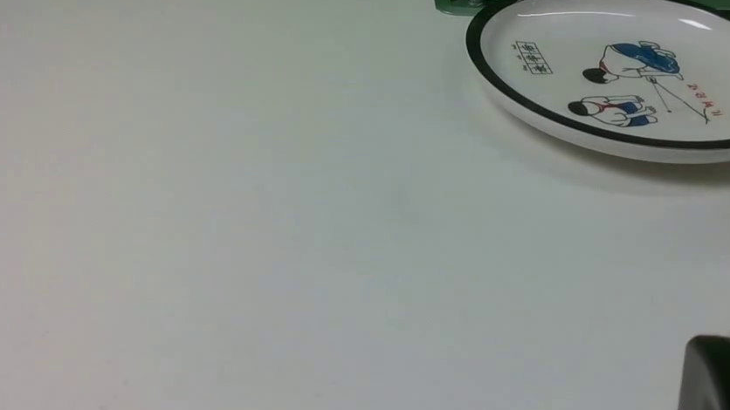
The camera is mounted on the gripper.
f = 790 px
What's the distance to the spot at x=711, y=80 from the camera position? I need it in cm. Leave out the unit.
43.4

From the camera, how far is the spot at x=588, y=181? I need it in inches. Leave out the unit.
14.4

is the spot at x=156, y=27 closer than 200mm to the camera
No

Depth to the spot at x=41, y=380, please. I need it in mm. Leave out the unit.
270

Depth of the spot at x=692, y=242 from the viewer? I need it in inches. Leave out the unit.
13.1

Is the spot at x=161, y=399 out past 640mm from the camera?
No

